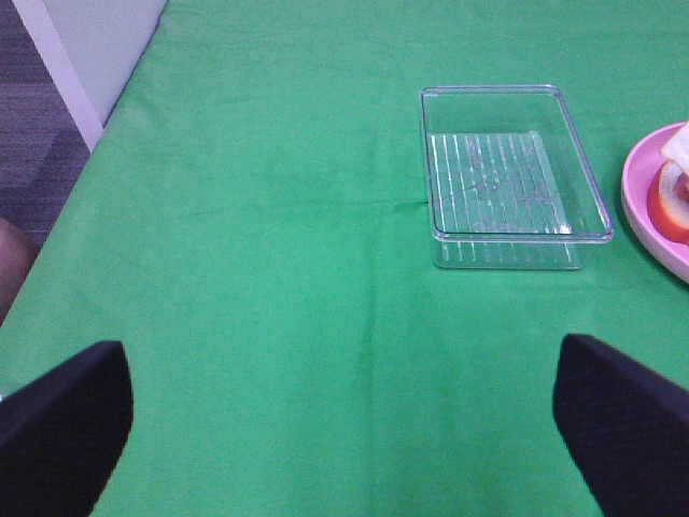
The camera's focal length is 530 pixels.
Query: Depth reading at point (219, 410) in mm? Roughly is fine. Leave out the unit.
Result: 368
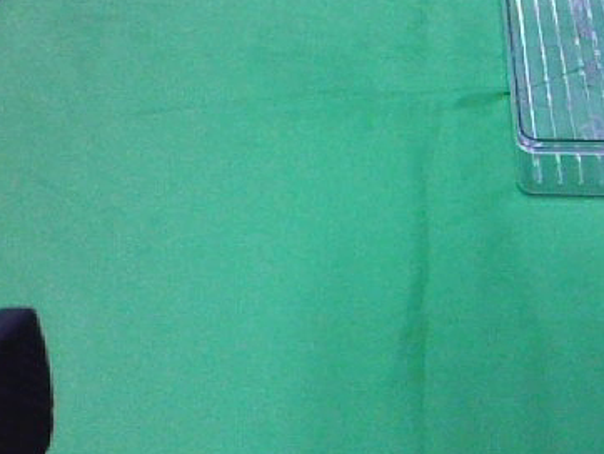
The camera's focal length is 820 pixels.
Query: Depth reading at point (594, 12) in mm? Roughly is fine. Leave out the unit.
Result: 503
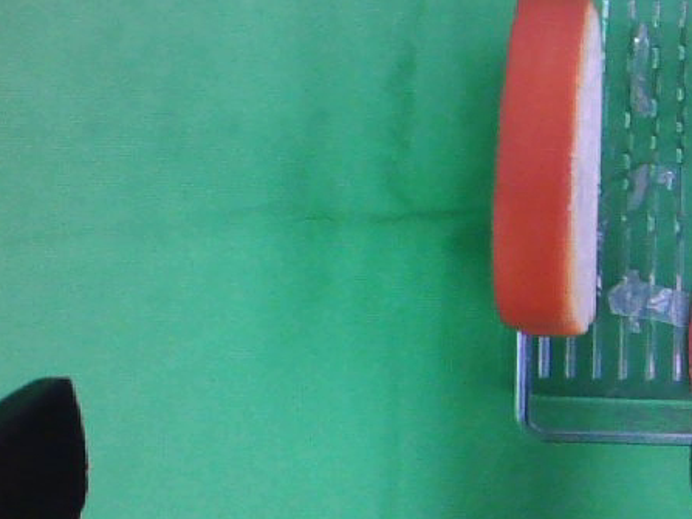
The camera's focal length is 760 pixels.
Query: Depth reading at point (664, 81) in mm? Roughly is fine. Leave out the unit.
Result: 318
